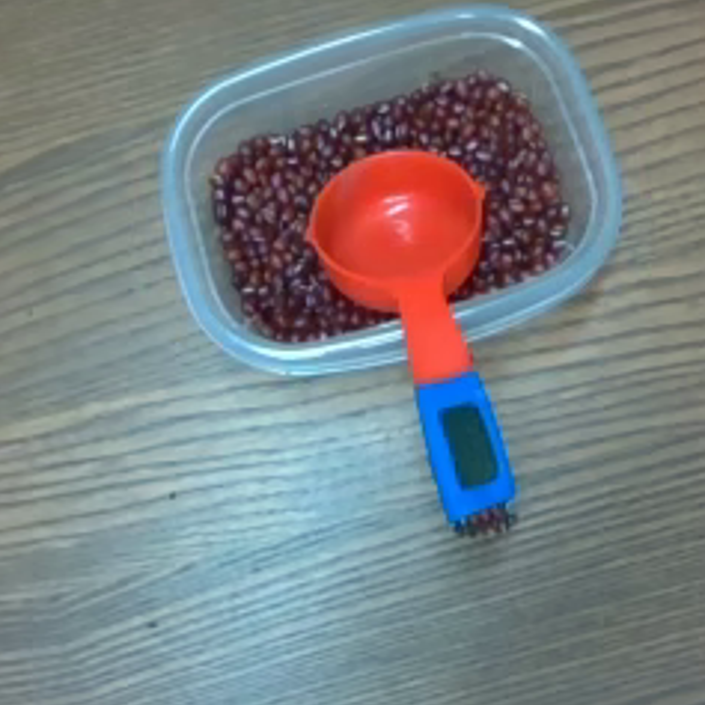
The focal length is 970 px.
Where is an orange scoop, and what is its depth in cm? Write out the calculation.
Pixel: (394, 230)
Edge pixels: (323, 261), (471, 272)
Size in the image = √((471 - 323)² + (272 - 261)²) = 148 px
Real size ≈ 5.7 cm
Distance from the camera = focal length · real size / size in the image = 970 · 5.7 / 148 = 37.4 cm
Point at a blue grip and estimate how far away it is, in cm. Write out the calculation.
Pixel: (453, 403)
Edge pixels: (448, 381), (482, 510)
Size in the image = √((482 - 448)² + (510 - 381)²) = 133 px
Real size ≈ 4.1 cm
Distance from the camera = focal length · real size / size in the image = 970 · 4.1 / 133 = 29.9 cm
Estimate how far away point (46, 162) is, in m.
0.442
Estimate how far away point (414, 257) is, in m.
0.375
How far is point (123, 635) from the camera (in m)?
0.387
